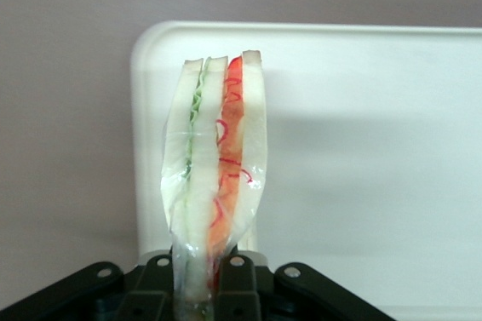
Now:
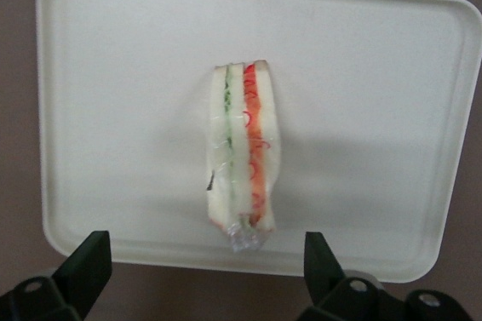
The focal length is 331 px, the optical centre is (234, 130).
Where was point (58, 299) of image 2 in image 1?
on the gripper
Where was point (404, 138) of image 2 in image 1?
out of view
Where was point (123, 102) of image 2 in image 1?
hidden
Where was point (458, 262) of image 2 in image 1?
out of view
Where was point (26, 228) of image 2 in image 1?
hidden
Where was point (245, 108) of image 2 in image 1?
moved
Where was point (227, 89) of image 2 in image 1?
moved
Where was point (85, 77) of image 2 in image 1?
hidden
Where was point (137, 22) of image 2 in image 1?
hidden
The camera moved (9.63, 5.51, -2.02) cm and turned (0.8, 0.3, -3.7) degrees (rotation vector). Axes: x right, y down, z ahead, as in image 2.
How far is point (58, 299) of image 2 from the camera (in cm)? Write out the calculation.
Same point in image 1: it moves with the camera, so can't triangulate
Depth ≈ 10.0 cm
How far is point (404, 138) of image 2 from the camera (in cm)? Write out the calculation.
Same point in image 1: out of view, so can't triangulate
Depth ≈ 30.0 cm
